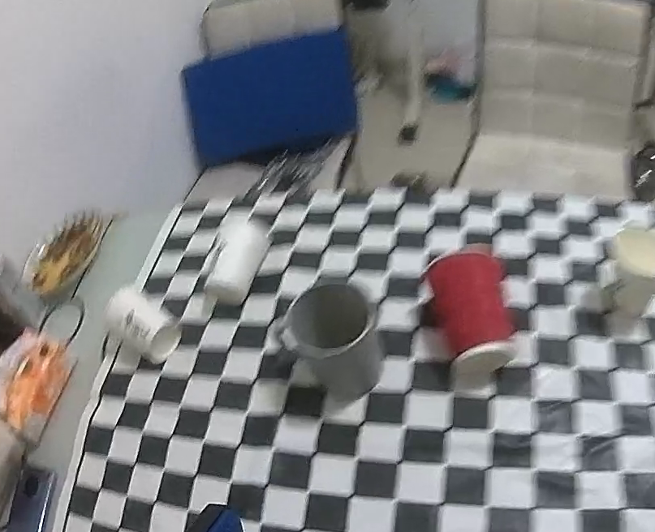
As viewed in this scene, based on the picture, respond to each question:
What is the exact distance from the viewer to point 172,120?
126.6 cm

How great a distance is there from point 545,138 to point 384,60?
1.35 meters

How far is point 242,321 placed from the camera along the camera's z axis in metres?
0.62

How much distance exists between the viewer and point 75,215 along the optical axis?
85.4 cm

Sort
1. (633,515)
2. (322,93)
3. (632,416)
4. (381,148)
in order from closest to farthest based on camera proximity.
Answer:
(633,515)
(632,416)
(322,93)
(381,148)

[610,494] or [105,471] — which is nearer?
[610,494]

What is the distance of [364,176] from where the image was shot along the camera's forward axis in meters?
1.91

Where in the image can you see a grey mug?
(337, 339)

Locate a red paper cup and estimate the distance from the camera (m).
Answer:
(471, 313), 0.474 m

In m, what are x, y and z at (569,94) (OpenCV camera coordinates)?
(0.569, -0.458, 1.105)

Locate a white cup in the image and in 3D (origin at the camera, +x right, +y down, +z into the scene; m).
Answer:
(640, 269), at (0.317, -0.007, 0.444)

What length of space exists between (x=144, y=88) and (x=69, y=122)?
0.893ft

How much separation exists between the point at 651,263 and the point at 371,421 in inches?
13.44

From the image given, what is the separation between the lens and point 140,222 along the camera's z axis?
82.2 cm

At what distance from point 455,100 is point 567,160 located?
3.784 ft

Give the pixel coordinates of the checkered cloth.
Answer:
(454, 506)

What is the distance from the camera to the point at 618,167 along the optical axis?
1.10 m

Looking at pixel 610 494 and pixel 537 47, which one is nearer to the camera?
pixel 610 494

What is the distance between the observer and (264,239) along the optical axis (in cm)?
65.3

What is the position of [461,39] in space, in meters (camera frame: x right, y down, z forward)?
(0.549, -1.078, 2.112)

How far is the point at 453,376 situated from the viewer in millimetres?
506
